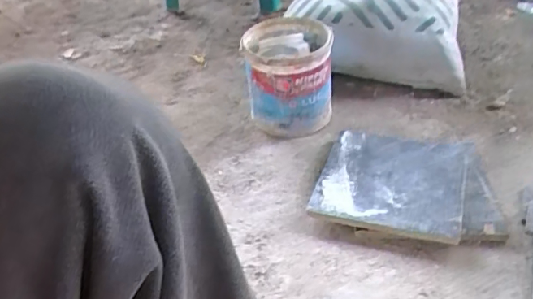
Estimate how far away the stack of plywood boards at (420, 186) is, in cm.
93.1
